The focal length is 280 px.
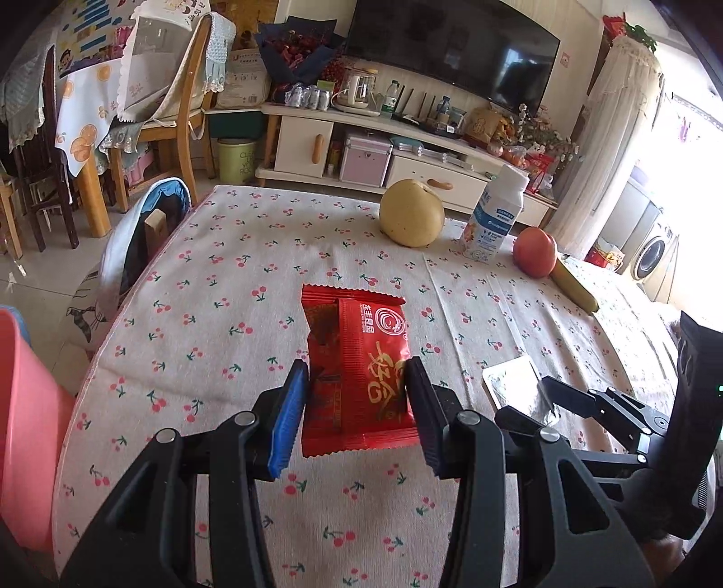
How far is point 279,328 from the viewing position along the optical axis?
0.21 m

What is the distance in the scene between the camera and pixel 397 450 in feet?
0.53

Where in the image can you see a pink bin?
[27,434]

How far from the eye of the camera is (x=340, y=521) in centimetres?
12.1

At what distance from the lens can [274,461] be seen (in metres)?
0.06

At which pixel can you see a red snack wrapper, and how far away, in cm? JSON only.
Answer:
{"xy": [356, 370], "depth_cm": 11.1}

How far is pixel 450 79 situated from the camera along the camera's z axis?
1.13m

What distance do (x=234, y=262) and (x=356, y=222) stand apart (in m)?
0.17

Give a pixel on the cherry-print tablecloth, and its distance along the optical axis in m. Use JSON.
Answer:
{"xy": [217, 281], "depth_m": 0.231}

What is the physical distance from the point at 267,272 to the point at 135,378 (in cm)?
15.4

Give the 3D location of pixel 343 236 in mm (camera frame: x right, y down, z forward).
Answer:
(-16, -69, 320)

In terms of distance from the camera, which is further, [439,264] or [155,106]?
[155,106]

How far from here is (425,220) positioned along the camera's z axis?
0.30 m

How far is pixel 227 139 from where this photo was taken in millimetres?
1140

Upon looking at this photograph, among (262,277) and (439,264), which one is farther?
(439,264)

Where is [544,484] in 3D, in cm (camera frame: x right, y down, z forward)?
(4.7, 4.7, 4.5)

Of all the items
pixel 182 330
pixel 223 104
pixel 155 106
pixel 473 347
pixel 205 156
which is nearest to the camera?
pixel 182 330

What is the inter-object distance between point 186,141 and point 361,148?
78.7cm

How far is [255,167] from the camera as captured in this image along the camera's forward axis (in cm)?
128.2

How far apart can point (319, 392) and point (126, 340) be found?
0.18m
